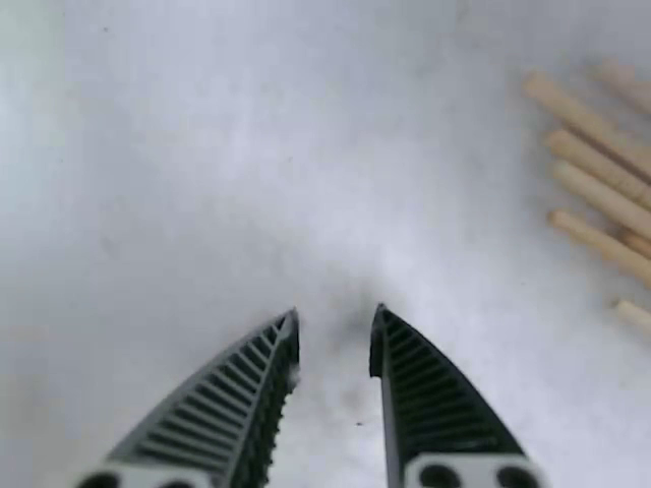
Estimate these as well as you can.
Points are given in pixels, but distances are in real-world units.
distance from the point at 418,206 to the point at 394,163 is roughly 1.5cm
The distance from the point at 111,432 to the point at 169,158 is 9.7cm.
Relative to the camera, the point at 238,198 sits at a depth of 14.5cm.
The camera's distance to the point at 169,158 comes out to 14.7cm.
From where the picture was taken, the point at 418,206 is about 13.6cm away.
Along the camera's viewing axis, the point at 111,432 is 16.1cm out.
